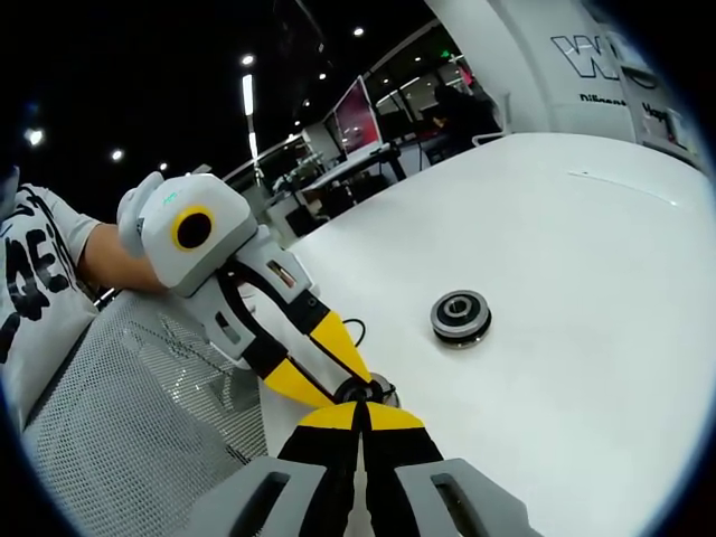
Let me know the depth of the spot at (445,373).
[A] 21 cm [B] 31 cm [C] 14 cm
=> C
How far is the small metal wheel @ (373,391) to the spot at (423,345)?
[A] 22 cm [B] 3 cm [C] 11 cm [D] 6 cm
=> D
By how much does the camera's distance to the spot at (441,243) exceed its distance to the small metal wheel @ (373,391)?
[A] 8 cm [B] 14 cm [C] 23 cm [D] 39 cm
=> B
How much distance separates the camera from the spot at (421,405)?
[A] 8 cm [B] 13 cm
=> B
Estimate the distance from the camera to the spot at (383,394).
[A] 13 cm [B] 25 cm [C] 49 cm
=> A
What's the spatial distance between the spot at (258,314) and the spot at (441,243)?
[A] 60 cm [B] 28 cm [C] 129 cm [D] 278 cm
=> B
